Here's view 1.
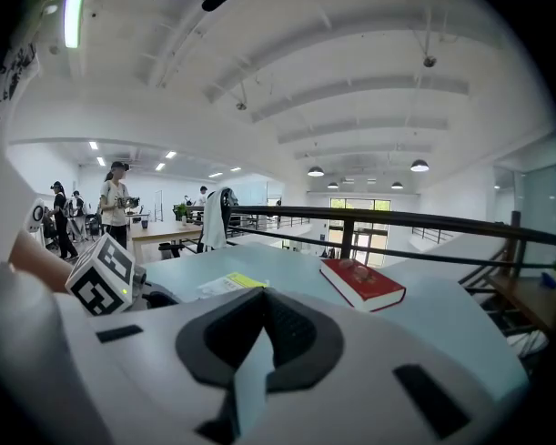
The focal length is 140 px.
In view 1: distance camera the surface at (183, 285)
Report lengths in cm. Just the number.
37
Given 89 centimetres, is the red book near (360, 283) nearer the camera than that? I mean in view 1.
yes
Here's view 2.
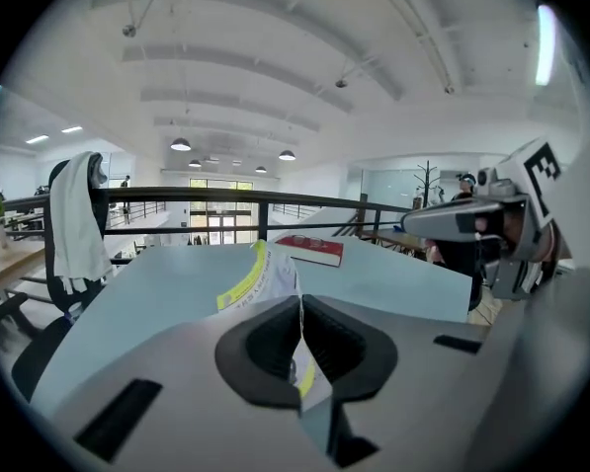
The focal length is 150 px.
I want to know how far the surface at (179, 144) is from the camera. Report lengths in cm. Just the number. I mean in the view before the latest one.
225
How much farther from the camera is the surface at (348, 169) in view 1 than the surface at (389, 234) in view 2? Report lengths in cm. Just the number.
425
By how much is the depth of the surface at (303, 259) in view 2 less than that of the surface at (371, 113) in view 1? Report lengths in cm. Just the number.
219
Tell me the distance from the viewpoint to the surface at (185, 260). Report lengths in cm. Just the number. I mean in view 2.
48
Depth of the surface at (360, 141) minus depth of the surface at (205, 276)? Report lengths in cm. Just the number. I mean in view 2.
306
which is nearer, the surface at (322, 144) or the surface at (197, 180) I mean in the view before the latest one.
surface at (322, 144)
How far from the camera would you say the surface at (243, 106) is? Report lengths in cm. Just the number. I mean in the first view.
199
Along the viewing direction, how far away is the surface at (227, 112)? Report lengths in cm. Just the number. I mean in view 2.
337
